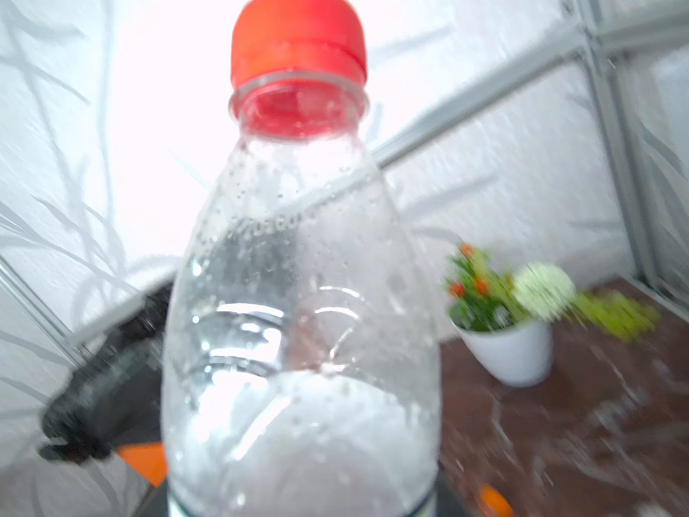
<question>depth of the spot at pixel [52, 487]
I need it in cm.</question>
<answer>~62.5cm</answer>
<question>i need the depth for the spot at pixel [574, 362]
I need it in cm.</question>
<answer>~53.0cm</answer>
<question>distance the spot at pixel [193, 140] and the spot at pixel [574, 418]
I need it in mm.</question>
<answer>~713mm</answer>
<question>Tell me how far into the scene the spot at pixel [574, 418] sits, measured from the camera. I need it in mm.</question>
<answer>~470mm</answer>
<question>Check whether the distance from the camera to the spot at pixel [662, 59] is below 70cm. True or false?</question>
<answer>true</answer>
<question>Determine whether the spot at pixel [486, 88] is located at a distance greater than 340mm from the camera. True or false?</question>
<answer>true</answer>
